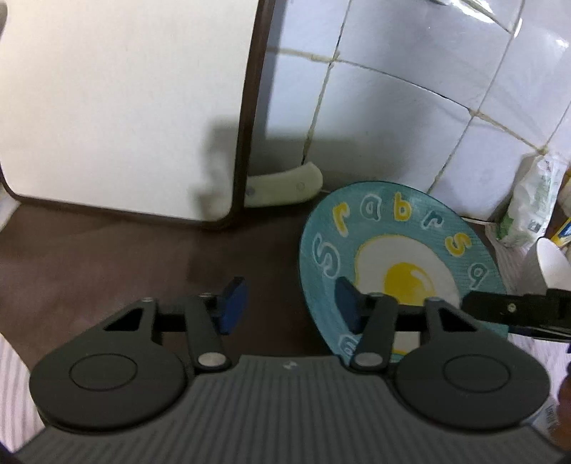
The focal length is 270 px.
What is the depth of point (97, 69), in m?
0.111
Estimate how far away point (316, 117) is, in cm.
20.5
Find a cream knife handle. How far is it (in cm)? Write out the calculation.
Position in the image: (285, 188)
Edge pixels: (279, 172), (286, 205)
Apparent span = sqrt((286 - 279)**2 + (205 - 172)**2) = 34 px
Real span ~ 2.6 cm
Distance = focal length * real span / apparent span = 270 * 2.6 / 34 = 20.6 cm
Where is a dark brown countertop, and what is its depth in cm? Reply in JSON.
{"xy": [106, 257], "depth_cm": 16.2}
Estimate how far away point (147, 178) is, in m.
0.168
